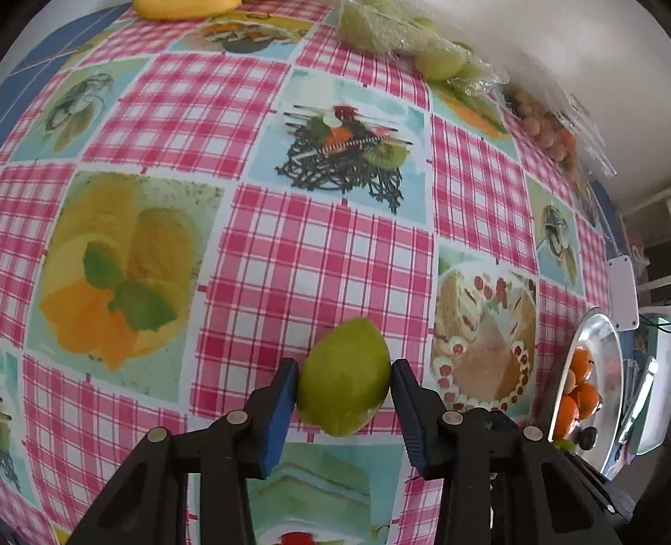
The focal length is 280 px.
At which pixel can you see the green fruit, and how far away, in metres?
[342, 376], 0.103 metres

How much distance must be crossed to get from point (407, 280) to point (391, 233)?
1.18 inches

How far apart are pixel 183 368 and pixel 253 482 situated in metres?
0.07

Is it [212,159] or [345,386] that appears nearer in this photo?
[345,386]

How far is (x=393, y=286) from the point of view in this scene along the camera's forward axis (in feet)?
0.51

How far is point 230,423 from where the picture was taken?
0.233ft

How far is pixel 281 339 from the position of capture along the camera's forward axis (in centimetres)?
13.0

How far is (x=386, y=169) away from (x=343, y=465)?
184 mm

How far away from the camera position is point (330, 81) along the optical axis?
0.606 feet

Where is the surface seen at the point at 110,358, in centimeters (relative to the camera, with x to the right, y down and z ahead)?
(-11.5, 4.1, 10.1)

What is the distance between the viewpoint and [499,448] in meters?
0.06

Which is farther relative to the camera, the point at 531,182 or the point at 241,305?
the point at 531,182

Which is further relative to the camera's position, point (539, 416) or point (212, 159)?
point (539, 416)

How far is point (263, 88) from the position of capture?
0.544ft

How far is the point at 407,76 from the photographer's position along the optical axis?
21.9 centimetres

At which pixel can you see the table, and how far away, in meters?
(320,264), 0.146 meters

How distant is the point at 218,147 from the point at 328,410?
0.510 ft

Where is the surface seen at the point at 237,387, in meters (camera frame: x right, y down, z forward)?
(-0.047, 0.054, 0.118)

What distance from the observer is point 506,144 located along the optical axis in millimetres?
237
